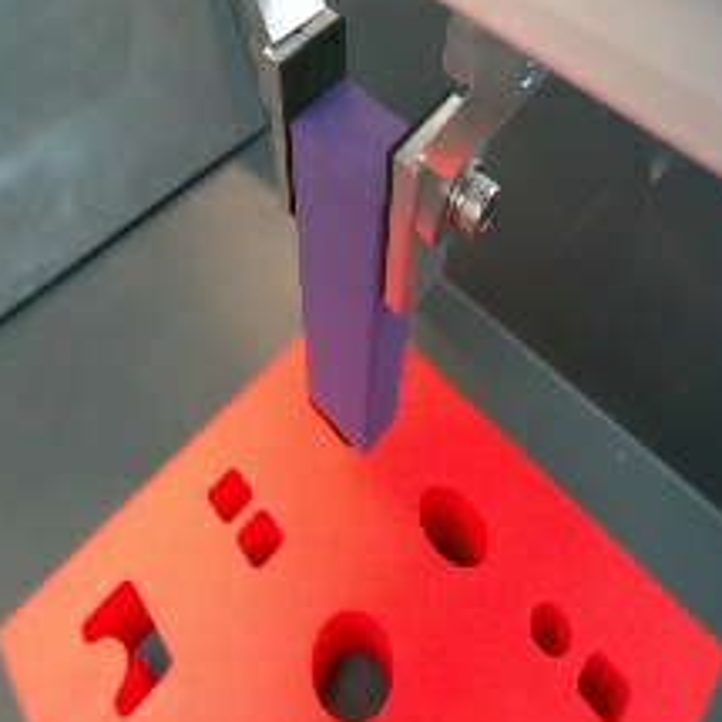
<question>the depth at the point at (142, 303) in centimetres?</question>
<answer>approx. 39.2cm</answer>
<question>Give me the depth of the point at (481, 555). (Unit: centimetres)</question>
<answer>approx. 26.4cm</answer>
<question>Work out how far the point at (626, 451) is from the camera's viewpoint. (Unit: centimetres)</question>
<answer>approx. 33.2cm</answer>
